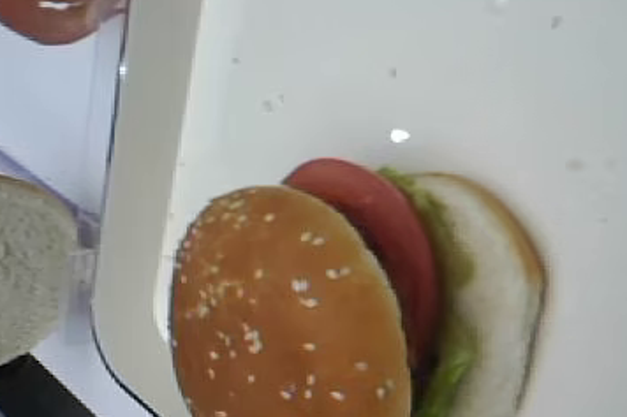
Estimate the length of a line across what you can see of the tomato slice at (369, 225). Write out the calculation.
True size ~ 5.5 cm
Edge pixels: (324, 159), (438, 325)
Apparent size = sqrt((438 - 324)**2 + (325 - 159)**2) = 201 px
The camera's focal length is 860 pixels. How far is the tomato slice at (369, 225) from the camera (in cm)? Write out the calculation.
Depth = focal length * true size / apparent size = 860 * 5.5 / 201 = 23.5 cm
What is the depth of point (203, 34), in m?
0.306
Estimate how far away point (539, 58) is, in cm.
22.3
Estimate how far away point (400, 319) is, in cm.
20.9
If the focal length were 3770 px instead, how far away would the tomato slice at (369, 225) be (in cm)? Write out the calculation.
Depth = focal length * true size / apparent size = 3770 * 5.5 / 201 = 103.2 cm
